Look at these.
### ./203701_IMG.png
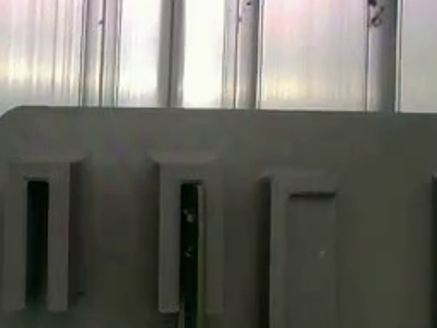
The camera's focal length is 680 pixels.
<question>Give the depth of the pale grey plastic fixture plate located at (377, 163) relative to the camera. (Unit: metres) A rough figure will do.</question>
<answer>0.19m</answer>
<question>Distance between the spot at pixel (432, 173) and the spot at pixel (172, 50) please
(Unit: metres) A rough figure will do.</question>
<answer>0.08m</answer>
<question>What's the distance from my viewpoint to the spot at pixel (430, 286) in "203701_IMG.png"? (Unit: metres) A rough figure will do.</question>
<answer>0.19m</answer>
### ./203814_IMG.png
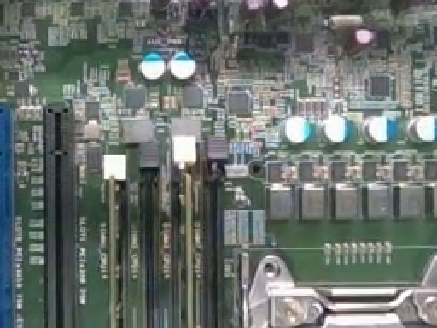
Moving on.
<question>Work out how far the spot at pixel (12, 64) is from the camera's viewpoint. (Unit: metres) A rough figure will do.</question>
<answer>0.21m</answer>
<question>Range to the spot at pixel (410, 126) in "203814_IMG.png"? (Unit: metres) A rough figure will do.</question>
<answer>0.22m</answer>
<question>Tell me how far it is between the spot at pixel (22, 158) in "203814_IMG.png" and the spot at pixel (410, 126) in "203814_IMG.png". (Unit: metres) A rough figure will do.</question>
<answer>0.13m</answer>
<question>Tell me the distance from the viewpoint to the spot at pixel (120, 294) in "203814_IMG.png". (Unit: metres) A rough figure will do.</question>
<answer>0.21m</answer>
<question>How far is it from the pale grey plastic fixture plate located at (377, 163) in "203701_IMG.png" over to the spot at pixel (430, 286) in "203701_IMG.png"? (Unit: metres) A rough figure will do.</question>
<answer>0.04m</answer>
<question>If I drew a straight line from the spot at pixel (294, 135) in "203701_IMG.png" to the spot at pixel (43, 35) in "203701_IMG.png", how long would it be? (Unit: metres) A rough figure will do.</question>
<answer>0.07m</answer>
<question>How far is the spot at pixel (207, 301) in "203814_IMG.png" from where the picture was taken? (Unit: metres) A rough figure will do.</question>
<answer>0.22m</answer>
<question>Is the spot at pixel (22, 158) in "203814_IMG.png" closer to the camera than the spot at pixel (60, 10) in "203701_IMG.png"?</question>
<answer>no</answer>
